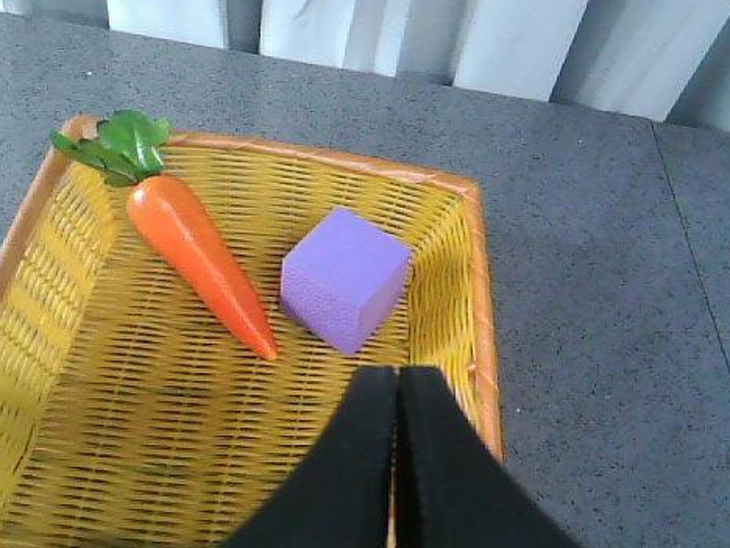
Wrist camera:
Find the depth of the spot at (595, 205). No need to be exact. -> 655 millimetres
Find the depth of the spot at (627, 411). No need to be exact. -> 538 millimetres
Find the depth of the spot at (698, 544). No need to be exact. -> 488 millimetres
Find the depth of the spot at (713, 331). No need to be exact. -> 594 millimetres
Find the depth of the spot at (195, 356). No need to be exact. -> 493 millimetres
Find the depth of the spot at (10, 372). No need to be exact. -> 429 millimetres
What's the as-the-crow-flies distance from the spot at (713, 331) to the spot at (10, 372)? No need to be exact. -> 491 millimetres
From where this photo was taken, how far away is the spot at (223, 83)? No need to be exact. -> 661 millimetres
